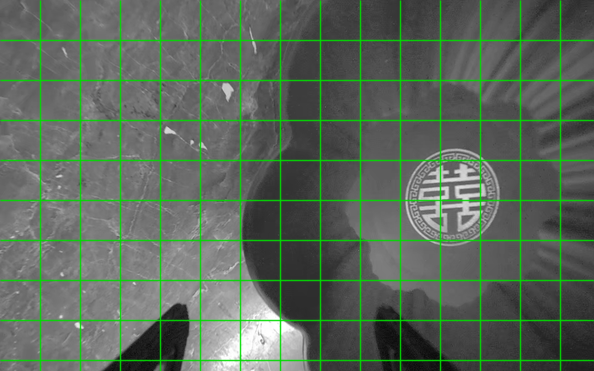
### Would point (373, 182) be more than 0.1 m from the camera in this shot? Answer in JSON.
{"estimate": true}

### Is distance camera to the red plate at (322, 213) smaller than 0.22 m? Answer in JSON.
{"estimate": true}

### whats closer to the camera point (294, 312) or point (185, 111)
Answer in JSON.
{"estimate": "point (294, 312)"}

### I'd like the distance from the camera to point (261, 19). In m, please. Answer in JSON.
{"estimate_m": 0.145}

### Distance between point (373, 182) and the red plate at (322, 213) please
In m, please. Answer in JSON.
{"estimate_m": 0.044}

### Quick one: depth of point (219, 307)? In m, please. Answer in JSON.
{"estimate_m": 0.157}

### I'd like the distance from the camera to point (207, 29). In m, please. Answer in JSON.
{"estimate_m": 0.144}

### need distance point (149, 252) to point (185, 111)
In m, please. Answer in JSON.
{"estimate_m": 0.097}

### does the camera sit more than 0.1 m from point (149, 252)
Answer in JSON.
{"estimate": true}

